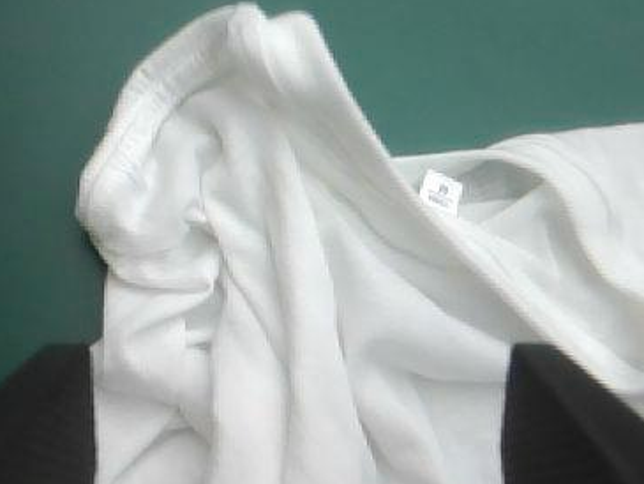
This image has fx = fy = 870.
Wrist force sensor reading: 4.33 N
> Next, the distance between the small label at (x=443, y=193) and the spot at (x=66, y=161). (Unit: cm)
14.0 centimeters
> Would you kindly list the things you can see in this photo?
I can see a white garment, a small label on it, a green surface and two dark gripper fingers.
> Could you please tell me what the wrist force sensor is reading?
The wrist force sensor is reading 4.33 N.
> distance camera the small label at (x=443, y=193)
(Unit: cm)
32.6 centimeters
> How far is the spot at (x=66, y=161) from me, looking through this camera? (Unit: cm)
31.6 centimeters
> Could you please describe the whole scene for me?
A crumpled white garment with a small white label lies in loose folds against a plain green background. Two dark gripper fingers are visible at the lower left and lower right edges of the photo.
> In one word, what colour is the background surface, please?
Green
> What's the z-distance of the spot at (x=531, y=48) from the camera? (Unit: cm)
36.3 centimeters
